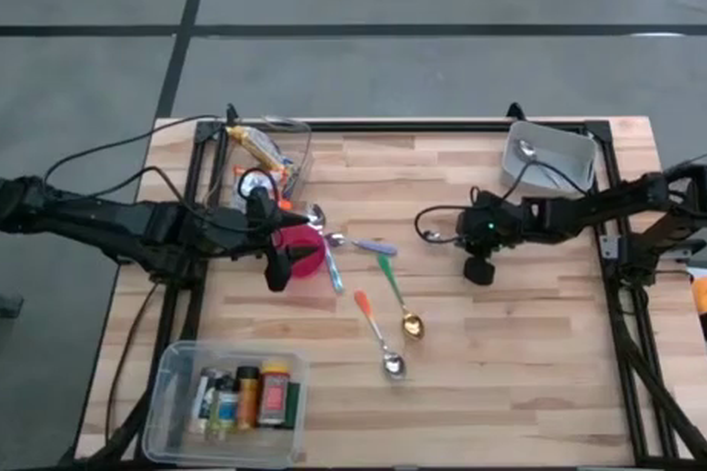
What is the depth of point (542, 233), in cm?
83.6
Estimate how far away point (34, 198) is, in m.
0.71
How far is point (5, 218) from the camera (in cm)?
71.9
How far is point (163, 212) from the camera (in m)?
0.73
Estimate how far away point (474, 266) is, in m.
0.94
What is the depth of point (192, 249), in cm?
75.5
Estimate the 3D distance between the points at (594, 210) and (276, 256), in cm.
50.8
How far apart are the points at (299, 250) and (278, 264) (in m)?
0.06
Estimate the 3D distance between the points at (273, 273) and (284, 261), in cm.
2.5
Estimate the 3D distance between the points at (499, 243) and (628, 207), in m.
0.26
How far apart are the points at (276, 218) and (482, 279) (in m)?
0.42
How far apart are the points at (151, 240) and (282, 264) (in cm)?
19.4
